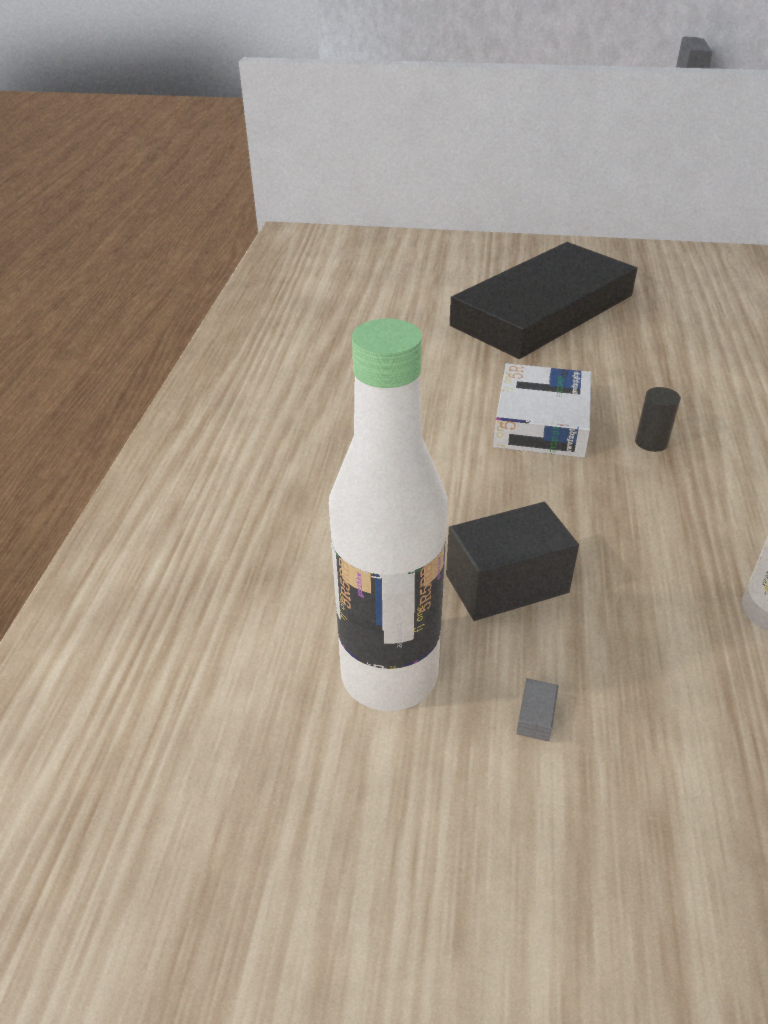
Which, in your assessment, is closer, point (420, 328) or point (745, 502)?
point (745, 502)

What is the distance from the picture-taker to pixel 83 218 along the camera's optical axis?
10.957 feet

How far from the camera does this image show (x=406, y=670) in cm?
45.8

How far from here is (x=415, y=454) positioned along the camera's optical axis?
380mm

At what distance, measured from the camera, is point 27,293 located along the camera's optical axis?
2843 mm

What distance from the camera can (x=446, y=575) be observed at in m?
0.562

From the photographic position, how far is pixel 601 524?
1.972 ft

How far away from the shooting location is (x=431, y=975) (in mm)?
374

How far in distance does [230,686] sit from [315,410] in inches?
11.63

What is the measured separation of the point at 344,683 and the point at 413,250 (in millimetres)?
626

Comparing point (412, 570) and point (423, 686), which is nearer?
point (412, 570)

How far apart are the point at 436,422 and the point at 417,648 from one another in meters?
0.294

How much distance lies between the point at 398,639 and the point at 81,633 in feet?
0.729

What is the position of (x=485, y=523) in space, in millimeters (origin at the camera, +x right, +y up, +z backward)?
(66, -7, -533)

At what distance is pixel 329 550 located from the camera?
0.583m

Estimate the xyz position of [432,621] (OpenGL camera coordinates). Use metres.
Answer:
(0.026, -0.060, -0.446)

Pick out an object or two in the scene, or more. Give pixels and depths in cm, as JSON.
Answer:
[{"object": "box", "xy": [544, 410], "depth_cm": 66.2}, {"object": "cylinder", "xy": [657, 419], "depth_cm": 64.6}]

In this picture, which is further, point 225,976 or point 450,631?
point 450,631
